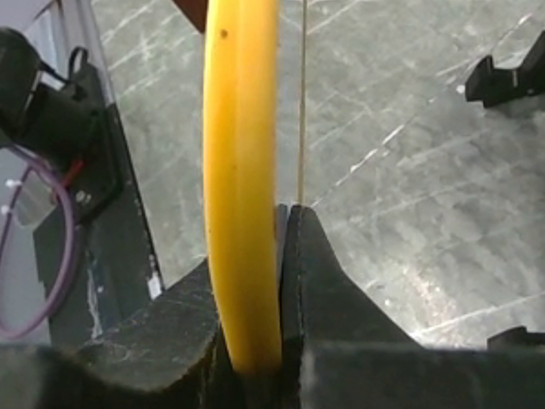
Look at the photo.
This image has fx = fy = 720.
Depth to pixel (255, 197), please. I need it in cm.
7.1 centimetres

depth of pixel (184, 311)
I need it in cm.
9.2 centimetres

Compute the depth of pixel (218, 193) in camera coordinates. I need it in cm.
7.1 centimetres

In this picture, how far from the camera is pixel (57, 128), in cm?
64.4 centimetres

